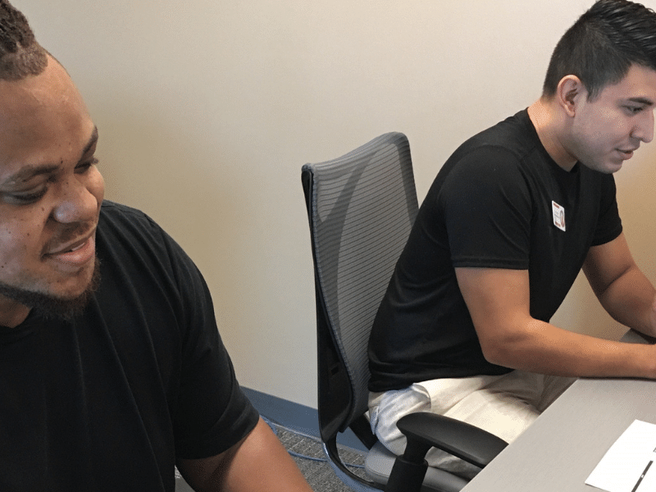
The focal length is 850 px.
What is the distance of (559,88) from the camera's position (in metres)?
1.66

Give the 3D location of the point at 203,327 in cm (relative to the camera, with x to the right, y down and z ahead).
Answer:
(-18, 12, 119)

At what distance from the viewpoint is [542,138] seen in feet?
5.57

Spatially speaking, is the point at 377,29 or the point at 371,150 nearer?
the point at 371,150

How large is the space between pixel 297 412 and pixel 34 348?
1884 millimetres

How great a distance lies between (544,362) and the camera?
154 centimetres

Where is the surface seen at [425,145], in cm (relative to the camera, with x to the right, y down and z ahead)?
(26, -27, 232)

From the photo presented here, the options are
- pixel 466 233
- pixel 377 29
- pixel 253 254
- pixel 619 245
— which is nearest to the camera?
pixel 466 233

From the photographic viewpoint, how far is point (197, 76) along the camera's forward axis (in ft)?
8.66

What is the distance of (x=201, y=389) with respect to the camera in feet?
3.86

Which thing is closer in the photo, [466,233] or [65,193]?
[65,193]

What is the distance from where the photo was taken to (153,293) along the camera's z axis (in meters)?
1.13

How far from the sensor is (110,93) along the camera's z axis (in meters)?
2.84

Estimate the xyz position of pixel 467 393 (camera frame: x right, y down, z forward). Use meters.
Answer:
(0.27, 0.29, 1.68)

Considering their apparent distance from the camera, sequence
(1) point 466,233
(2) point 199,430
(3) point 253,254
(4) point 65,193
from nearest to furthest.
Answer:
(4) point 65,193, (2) point 199,430, (1) point 466,233, (3) point 253,254

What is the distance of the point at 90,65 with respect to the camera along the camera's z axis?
9.31 feet

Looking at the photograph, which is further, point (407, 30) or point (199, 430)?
point (407, 30)

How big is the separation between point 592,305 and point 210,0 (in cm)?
140

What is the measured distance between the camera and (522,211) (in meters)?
1.57

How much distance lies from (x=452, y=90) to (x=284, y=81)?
20.6 inches

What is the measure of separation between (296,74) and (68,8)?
3.04 feet

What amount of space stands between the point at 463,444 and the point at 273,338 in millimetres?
1491

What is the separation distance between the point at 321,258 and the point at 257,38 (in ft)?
3.73
